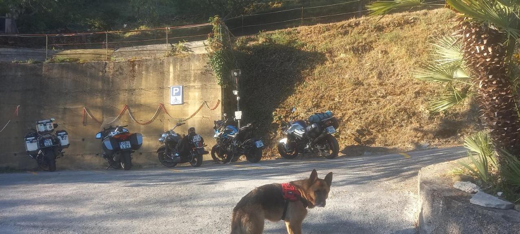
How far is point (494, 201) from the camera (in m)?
3.330
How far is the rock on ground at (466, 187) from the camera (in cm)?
388.6
